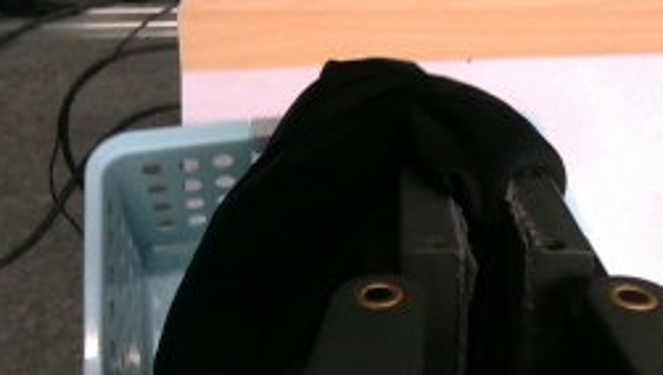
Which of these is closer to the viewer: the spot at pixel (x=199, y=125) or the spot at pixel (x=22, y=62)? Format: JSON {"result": "spot at pixel (x=199, y=125)"}
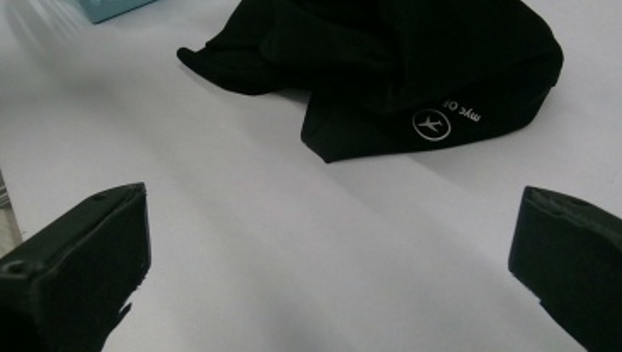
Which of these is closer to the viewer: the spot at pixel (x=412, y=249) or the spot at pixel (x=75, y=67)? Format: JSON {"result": "spot at pixel (x=412, y=249)"}
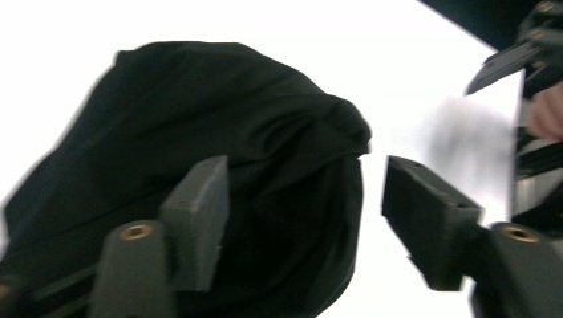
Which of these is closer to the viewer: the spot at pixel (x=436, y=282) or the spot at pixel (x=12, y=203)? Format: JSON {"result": "spot at pixel (x=436, y=282)"}
